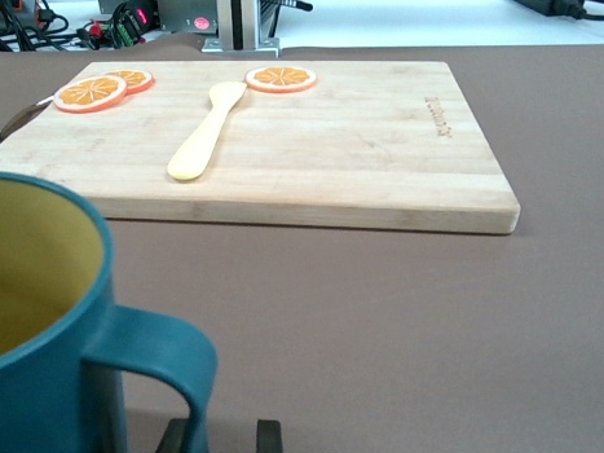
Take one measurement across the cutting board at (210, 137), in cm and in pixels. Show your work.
Physical size ≈ 32.4 cm
Opposite edges: (20, 129), (490, 149)
Apparent size = √((490 − 20)² + (149 − 129)²) = 470 px
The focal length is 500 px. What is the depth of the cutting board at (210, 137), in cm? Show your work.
Distance from the camera = focal length × physical size ÷ apparent size = 500 × 32.4 ÷ 470 = 34.5 cm
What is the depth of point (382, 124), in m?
0.346
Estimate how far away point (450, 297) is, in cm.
23.8
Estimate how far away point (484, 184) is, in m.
0.282
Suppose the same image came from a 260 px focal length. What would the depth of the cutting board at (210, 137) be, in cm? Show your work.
Distance from the camera = focal length × physical size ÷ apparent size = 260 × 32.4 ÷ 470 = 17.9 cm
